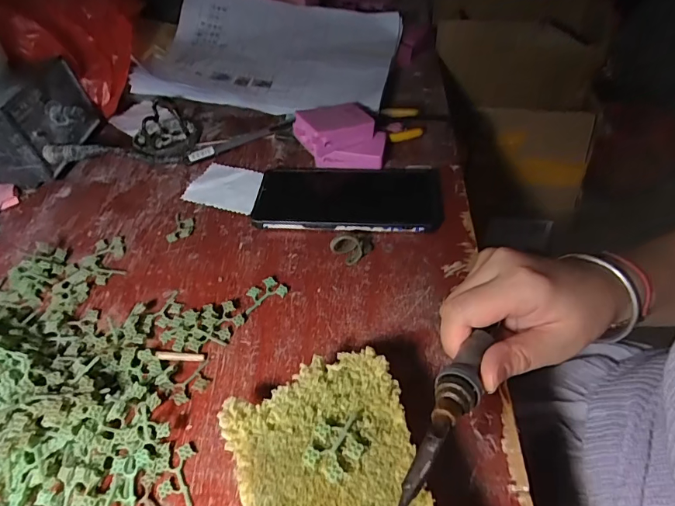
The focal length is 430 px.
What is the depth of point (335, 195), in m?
0.403
